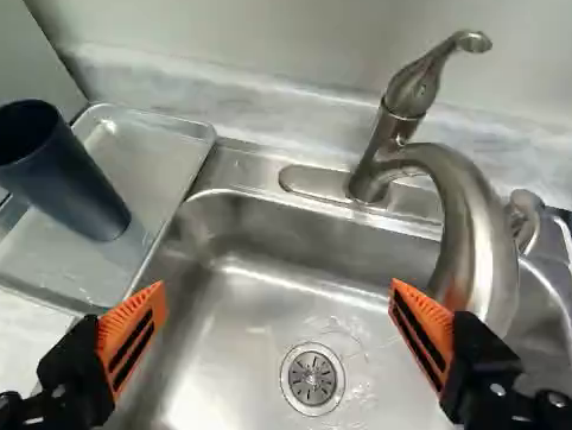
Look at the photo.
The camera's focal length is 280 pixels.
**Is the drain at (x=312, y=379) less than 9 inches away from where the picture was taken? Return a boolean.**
false

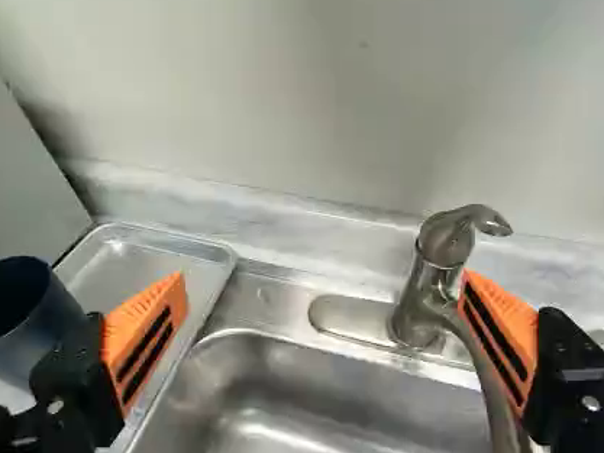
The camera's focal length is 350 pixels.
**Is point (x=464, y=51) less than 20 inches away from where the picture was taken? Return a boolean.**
true

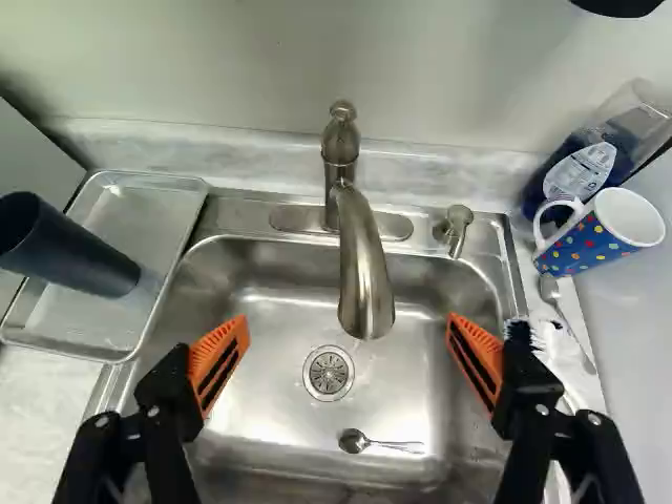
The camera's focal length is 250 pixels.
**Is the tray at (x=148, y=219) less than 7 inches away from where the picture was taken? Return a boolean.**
false

